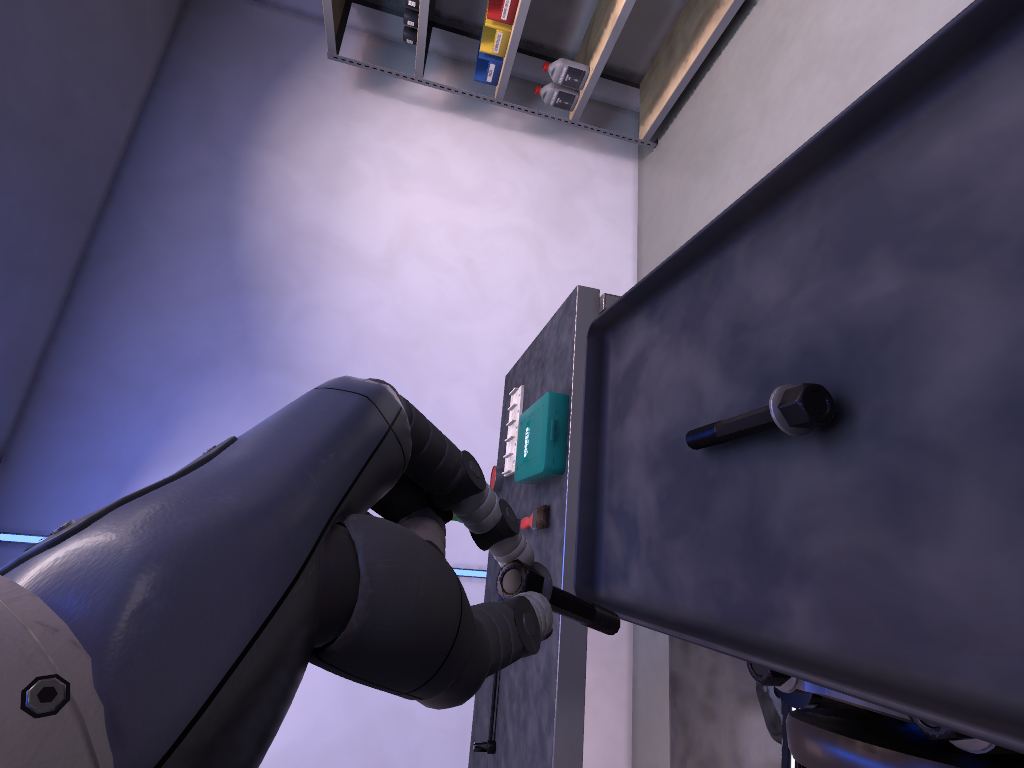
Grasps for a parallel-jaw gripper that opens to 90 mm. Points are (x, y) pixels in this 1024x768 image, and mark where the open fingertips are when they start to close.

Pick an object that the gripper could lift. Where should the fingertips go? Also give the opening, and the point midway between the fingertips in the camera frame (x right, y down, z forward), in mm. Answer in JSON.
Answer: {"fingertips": [[764, 410], [884, 399]], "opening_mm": 50, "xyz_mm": [111, 8, 182]}

